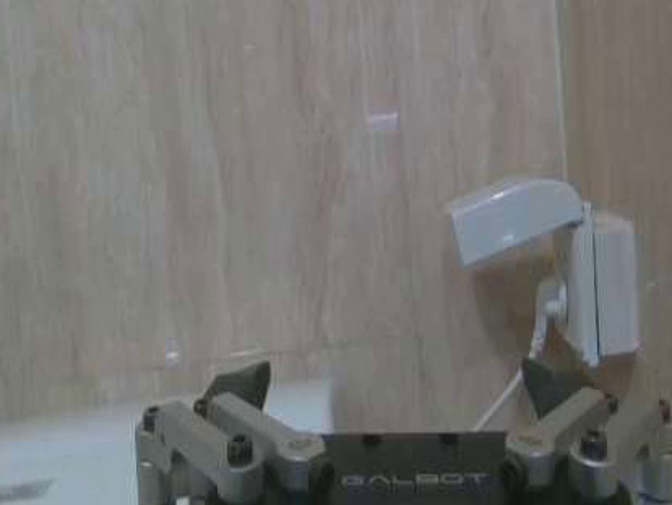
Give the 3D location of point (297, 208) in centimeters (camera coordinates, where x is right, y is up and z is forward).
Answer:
(-4.4, 3.9, 62.0)

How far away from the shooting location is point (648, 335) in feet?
1.439

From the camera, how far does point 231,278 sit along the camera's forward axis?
0.631 m

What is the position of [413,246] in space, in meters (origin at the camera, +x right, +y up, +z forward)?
(0.089, 0.006, 0.606)

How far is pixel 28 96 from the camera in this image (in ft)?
2.099

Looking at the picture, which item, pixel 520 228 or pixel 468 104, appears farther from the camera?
pixel 468 104

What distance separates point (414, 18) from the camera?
1.958 ft

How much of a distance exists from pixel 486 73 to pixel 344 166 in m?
0.183

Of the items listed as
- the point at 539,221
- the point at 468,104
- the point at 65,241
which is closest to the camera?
the point at 539,221

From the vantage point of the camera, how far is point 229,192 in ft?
2.054

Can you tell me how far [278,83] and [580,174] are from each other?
354mm

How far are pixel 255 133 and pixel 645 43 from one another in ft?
1.342

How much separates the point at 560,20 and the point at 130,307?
0.562 meters

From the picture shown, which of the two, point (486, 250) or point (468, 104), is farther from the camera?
point (468, 104)

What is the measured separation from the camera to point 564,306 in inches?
19.21

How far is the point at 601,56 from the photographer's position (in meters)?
0.484

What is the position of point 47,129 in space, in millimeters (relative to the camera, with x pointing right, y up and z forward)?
(-339, 110, 640)

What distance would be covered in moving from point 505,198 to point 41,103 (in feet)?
1.767

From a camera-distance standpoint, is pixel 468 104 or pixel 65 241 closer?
pixel 468 104

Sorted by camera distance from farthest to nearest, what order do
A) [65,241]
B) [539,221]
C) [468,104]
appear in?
[65,241]
[468,104]
[539,221]

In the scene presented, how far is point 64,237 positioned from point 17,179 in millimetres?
76

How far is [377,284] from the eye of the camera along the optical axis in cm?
61.3

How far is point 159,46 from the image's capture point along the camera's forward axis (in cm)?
62.4
